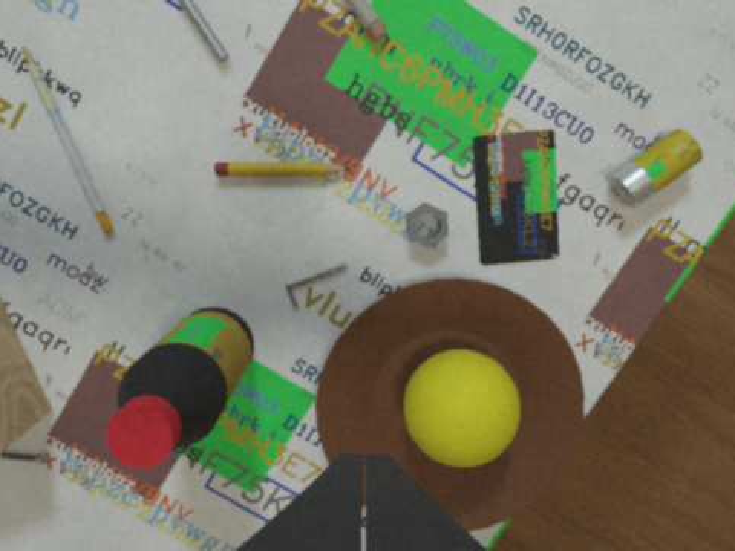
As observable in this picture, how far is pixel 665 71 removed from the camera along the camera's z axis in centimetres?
40.1

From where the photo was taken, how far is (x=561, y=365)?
0.416 metres

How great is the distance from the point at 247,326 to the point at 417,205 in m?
0.141

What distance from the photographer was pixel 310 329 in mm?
427

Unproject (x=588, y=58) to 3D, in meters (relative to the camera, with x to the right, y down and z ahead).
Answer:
(0.141, -0.139, 0.399)

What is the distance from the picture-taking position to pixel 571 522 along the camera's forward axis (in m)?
1.316

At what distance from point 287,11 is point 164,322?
0.219 meters

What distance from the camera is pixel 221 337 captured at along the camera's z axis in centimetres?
36.9

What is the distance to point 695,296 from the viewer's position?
1.236 m

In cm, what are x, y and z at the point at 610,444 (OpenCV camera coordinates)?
(50.0, 34.9, 128.7)

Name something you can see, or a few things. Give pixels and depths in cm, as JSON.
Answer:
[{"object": "bottle", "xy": [179, 386], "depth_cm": 30.5}, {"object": "nut", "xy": [437, 234], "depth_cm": 40.4}, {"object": "hex key", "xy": [310, 279], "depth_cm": 41.8}, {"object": "ball", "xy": [461, 407], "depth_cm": 36.0}, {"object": "pen", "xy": [276, 169], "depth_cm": 39.9}, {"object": "card", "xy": [516, 196], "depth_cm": 41.3}]

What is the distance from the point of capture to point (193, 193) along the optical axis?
0.410m

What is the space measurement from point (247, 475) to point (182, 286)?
142mm

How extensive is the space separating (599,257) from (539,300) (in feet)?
0.161

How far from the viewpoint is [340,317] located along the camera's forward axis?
1.397 ft
